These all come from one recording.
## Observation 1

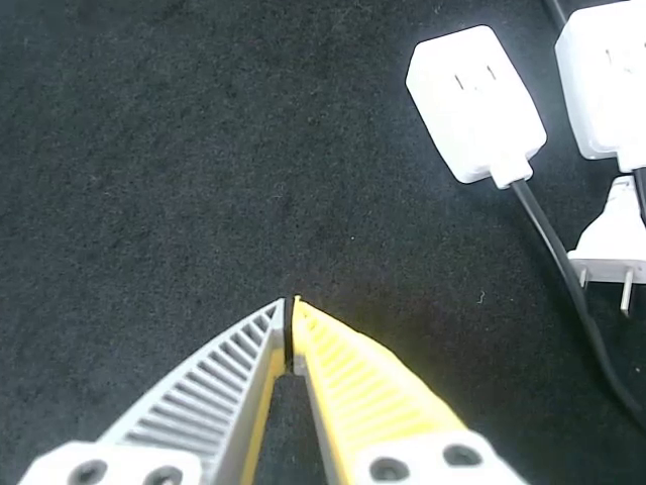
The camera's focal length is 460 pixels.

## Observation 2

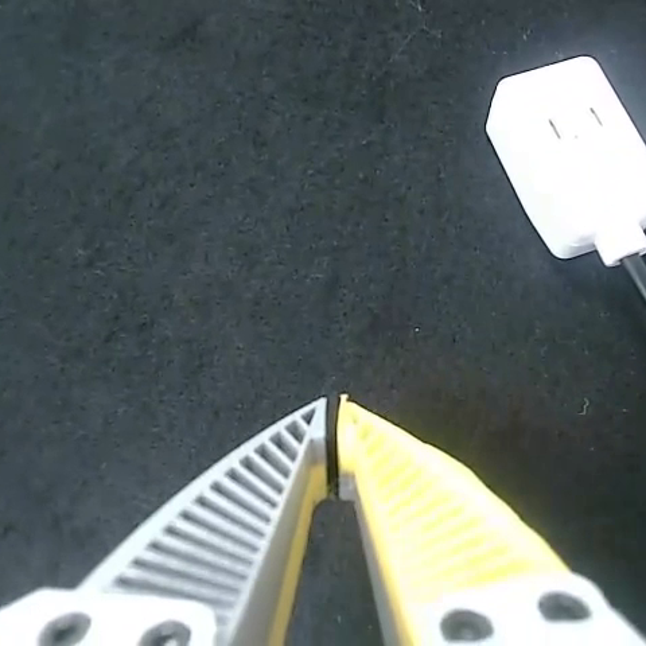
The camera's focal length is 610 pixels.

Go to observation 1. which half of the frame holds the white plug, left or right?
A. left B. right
B.

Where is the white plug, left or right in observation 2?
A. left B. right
B.

